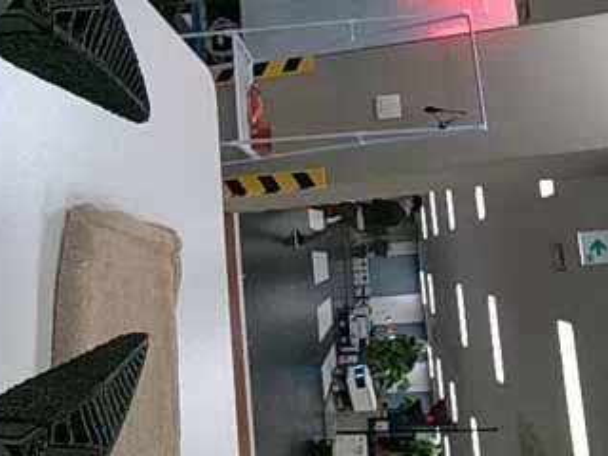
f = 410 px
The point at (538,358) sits 440.8 cm from the camera.
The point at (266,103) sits 222.9 cm from the camera.
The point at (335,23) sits 198.4 cm from the camera.
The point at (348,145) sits 199.8 cm from the camera.
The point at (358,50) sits 216.7 cm from the camera.
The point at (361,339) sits 927.6 cm from the camera.
